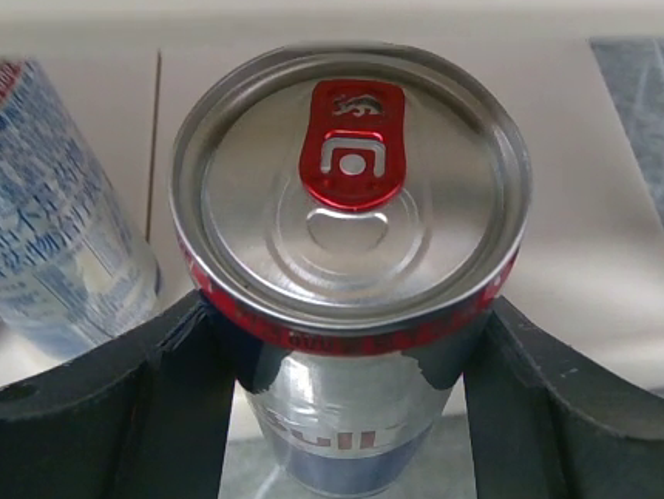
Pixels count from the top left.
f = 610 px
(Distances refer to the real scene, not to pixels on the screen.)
est. distance the spot at (581, 337) to the spot at (187, 377):
186 mm
est. distance the spot at (579, 370) to the spot at (567, 95):
251 mm
est. distance the spot at (135, 124) to the spot at (337, 130):
217 mm
the spot at (135, 124) depth (from camera):
287 mm
the spot at (187, 377) depth from viewpoint:
102 mm
the spot at (581, 337) distance to camera:
240 mm
nearer of the spot at (115, 331) and the spot at (337, 130):
The spot at (337, 130)
